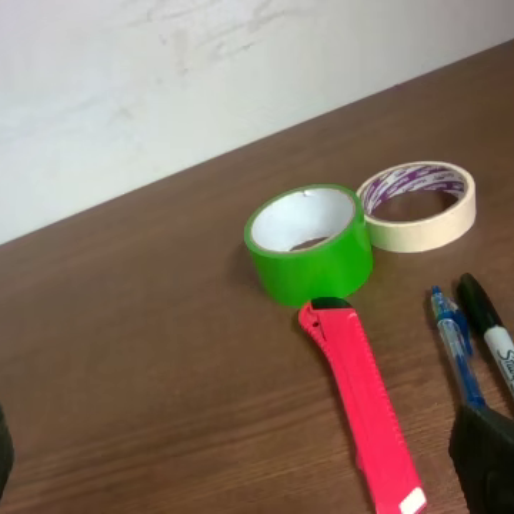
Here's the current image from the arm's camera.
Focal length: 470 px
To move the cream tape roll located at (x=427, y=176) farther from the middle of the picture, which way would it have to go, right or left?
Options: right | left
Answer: right
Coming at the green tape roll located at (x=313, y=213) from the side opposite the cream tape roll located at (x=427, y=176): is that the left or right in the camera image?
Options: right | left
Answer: left
